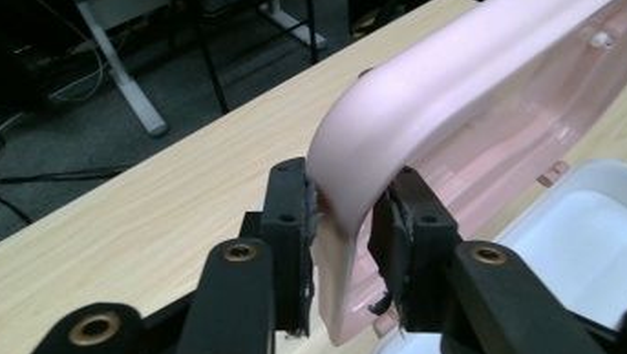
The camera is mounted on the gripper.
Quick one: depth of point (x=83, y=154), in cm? about 141.1 cm
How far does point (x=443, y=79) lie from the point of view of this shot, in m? about 0.082 m
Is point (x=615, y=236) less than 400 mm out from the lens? yes
